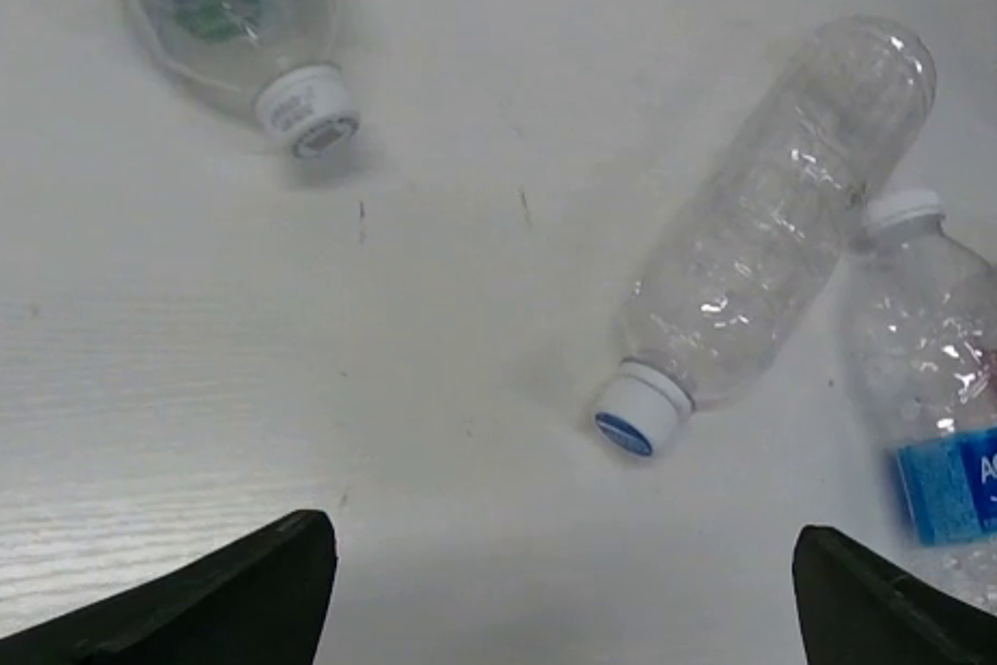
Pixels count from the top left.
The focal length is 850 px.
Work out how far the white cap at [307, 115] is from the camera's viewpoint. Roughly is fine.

27 centimeters

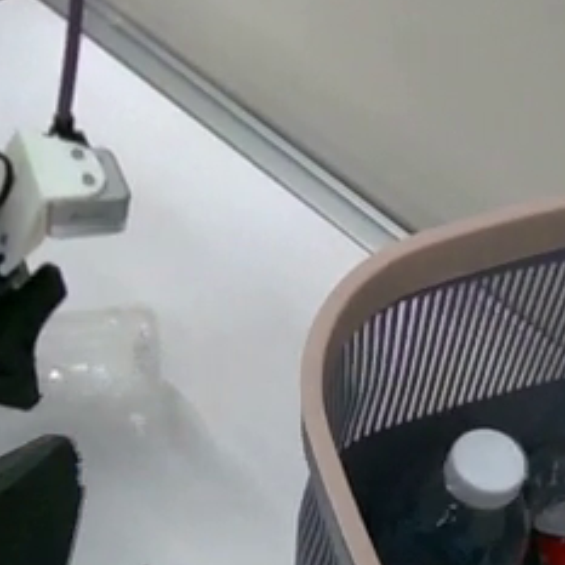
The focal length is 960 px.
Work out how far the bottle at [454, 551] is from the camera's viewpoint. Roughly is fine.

40 centimeters

